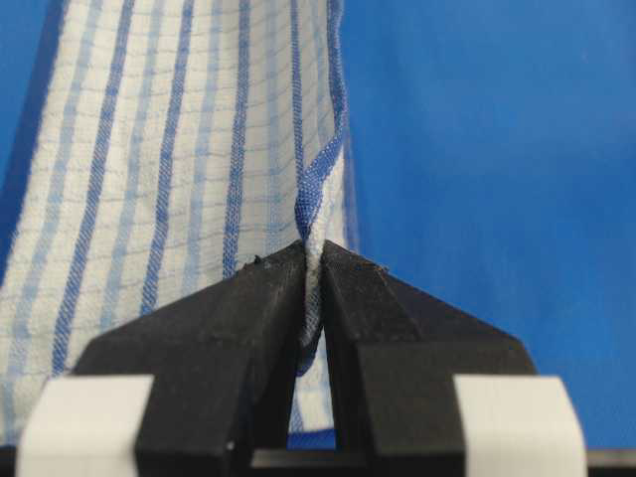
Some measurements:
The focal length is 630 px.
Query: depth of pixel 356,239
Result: Roughly 271 millimetres from the viewpoint.
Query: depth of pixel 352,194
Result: Roughly 282 millimetres from the viewpoint.
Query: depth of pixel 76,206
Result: Roughly 247 millimetres from the viewpoint.
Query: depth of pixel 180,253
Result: Roughly 247 millimetres from the viewpoint.
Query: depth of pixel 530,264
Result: Roughly 285 millimetres from the viewpoint.
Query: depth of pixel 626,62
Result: Roughly 369 millimetres from the viewpoint.
